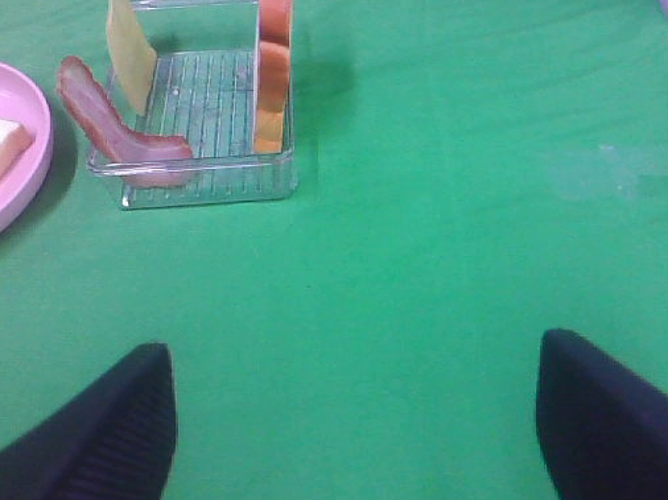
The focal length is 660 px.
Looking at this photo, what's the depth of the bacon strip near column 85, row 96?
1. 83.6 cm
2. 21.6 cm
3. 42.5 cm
3
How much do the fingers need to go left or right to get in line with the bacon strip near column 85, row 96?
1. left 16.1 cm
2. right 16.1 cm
1
